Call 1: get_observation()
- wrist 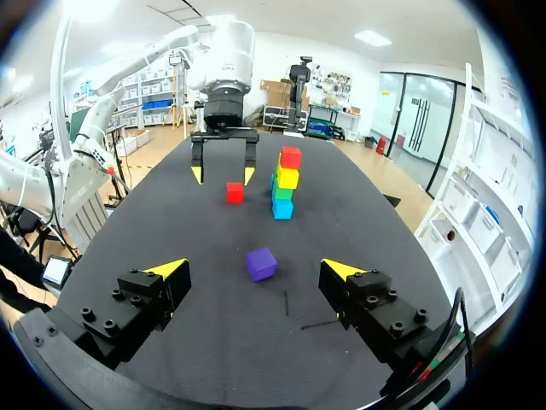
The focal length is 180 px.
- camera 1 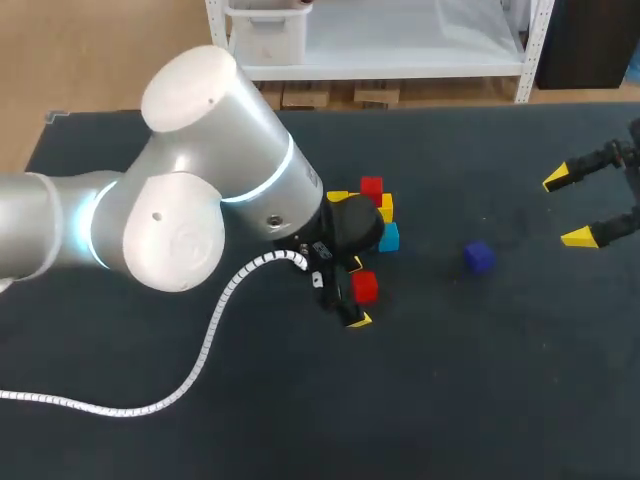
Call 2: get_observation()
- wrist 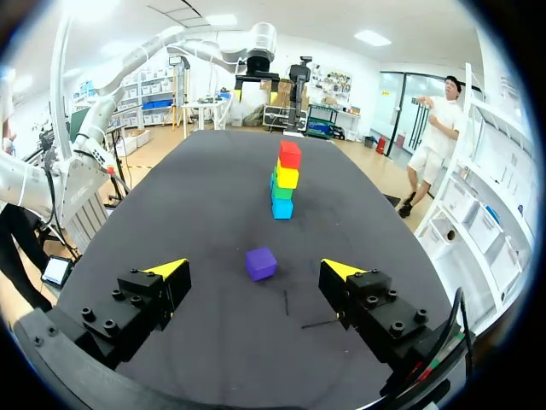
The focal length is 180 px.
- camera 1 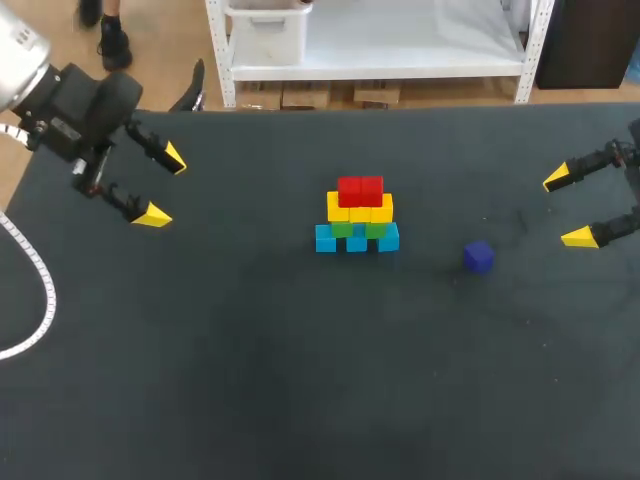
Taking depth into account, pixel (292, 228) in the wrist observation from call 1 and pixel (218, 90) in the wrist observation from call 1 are 28.2 centimeters apart.
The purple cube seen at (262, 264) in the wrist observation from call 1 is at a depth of 21.0 centimeters.
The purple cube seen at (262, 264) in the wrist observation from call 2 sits 20.9 centimeters from the camera.
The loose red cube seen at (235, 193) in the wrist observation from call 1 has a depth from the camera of 34.3 centimeters.
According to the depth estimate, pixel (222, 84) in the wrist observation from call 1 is 28.6 centimeters from the camera.
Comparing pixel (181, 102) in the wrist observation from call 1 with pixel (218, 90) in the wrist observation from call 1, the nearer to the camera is pixel (218, 90) in the wrist observation from call 1.
